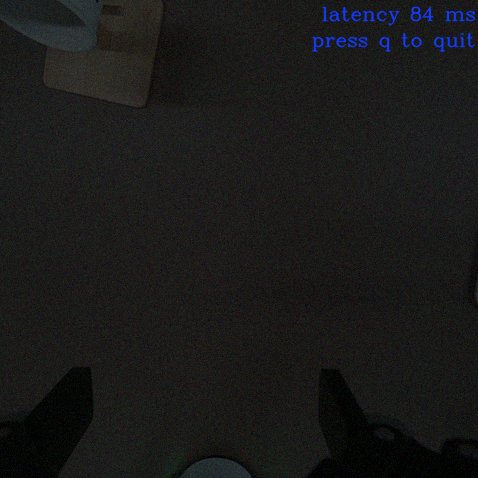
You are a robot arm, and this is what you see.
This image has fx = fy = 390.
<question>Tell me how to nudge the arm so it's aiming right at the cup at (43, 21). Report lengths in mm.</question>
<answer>left by 166 mm, then up by 253 mm</answer>
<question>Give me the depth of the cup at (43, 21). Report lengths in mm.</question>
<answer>about 360 mm</answer>
